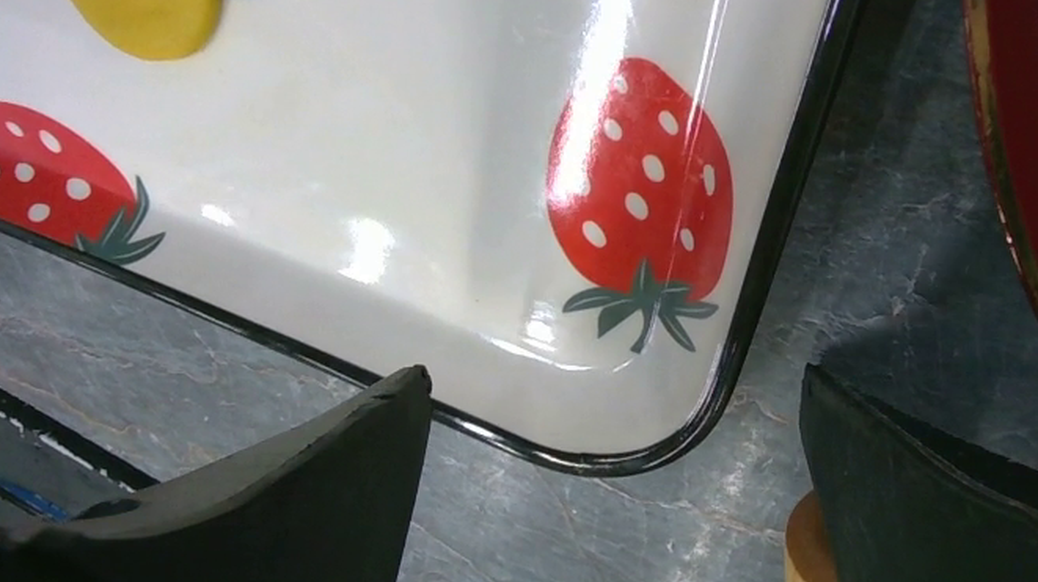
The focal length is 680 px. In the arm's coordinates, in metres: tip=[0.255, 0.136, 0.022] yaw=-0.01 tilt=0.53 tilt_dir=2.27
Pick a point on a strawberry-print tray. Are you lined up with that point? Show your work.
Strawberry-print tray: pixel (459, 170)
Spot straight below the gripper: (634, 352)
Gap right in the picture: about -0.043 m
Gap up in the picture: about 0.040 m
Picture right, in the arm's axes = (cos(yaw), sin(yaw)) = (cos(-0.01), sin(-0.01)) = (1.000, -0.010)
Picture up, in the arm's axes = (-sin(yaw), cos(yaw)) = (0.010, 1.000)
Move = gap right * picture right + gap up * picture up = -0.043 * (1.000, -0.010) + 0.040 * (0.010, 1.000) = (-0.043, 0.040) m
Target = tip + move = (0.255, 0.136) + (-0.043, 0.040) = (0.212, 0.176) m
Length of the move = sqrt((-0.043)^2 + 0.040^2) = 0.059 m
Lined up (within 0.02 m)? 0.059 >= 0.02, so no
